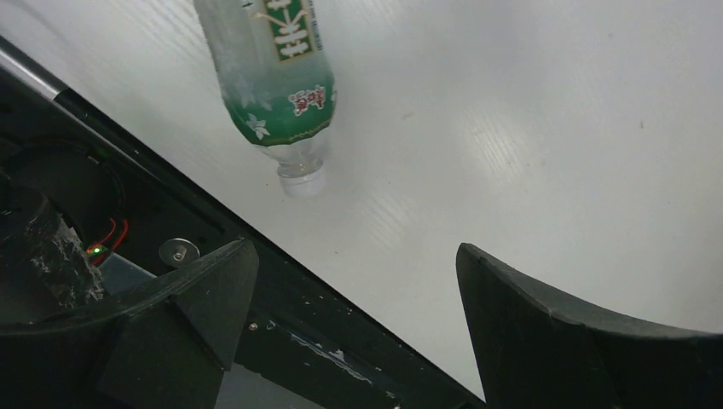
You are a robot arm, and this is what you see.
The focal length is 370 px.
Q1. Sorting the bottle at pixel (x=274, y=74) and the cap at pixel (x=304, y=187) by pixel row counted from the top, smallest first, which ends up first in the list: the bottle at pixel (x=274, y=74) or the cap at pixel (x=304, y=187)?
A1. The bottle

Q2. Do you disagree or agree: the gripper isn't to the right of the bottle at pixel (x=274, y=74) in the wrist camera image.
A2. Disagree

